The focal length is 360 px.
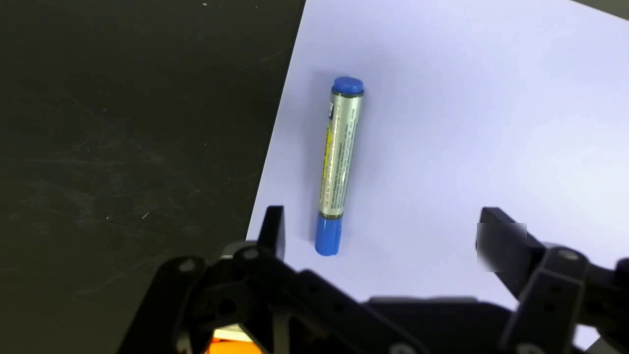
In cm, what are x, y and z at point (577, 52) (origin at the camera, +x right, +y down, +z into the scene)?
(15.1, -7.3, 20.8)

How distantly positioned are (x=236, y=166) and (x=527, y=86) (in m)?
0.193

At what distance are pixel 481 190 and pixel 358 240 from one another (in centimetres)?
9.7

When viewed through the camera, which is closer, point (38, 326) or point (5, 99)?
point (5, 99)

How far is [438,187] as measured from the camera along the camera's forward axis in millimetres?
256

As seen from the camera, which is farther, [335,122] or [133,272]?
[133,272]

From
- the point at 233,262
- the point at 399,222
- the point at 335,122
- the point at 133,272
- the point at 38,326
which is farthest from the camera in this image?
the point at 38,326

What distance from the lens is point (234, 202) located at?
0.267 metres

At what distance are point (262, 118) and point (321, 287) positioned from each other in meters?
0.161

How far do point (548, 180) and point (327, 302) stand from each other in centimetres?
23.1

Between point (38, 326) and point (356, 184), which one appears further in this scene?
point (38, 326)

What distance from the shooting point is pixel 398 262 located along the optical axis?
11.57 inches

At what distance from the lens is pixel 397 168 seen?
0.250 metres

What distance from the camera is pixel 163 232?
28.4 cm

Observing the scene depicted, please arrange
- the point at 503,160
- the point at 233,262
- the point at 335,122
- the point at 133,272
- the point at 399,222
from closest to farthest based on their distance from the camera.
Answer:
the point at 233,262 → the point at 335,122 → the point at 503,160 → the point at 399,222 → the point at 133,272

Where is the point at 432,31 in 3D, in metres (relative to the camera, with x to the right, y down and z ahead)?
(0.066, -0.083, 0.205)

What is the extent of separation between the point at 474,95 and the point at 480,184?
67mm

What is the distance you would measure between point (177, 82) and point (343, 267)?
187mm

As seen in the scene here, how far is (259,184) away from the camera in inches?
10.19

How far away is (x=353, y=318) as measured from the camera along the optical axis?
0.262 ft

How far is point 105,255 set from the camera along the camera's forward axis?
0.299 meters

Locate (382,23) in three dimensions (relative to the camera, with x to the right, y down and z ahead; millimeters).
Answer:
(37, -88, 203)

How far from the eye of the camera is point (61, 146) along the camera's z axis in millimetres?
247
